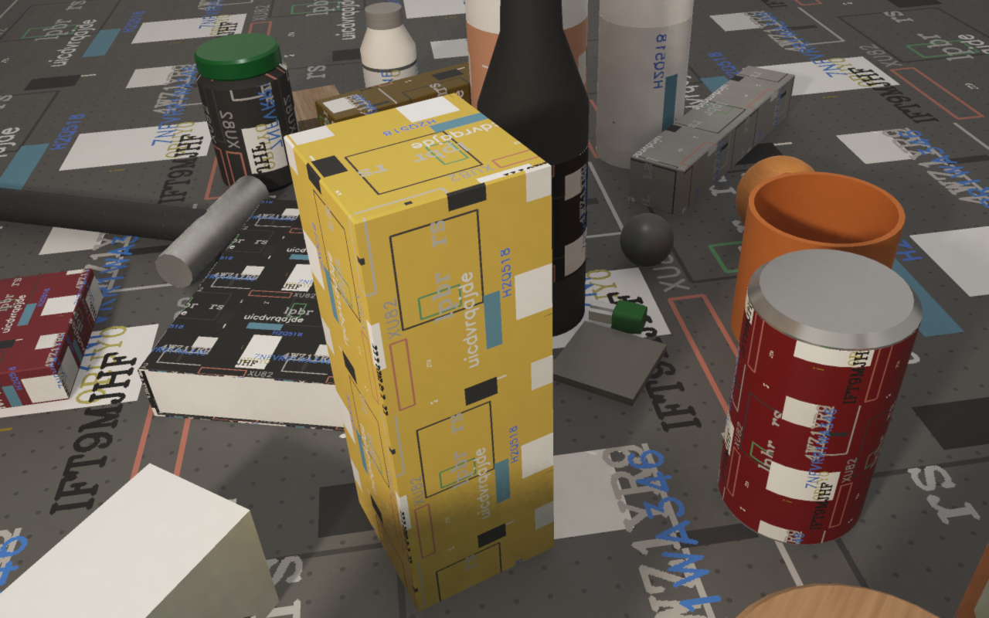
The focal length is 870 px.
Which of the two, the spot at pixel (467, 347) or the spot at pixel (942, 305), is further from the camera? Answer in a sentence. It's the spot at pixel (942, 305).
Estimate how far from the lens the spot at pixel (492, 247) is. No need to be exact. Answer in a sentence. The spot at pixel (492, 247) sits about 11 inches away.
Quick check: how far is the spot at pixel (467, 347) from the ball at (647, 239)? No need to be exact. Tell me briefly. approx 11 inches
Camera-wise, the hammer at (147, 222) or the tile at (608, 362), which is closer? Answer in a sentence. The closer one is the tile.
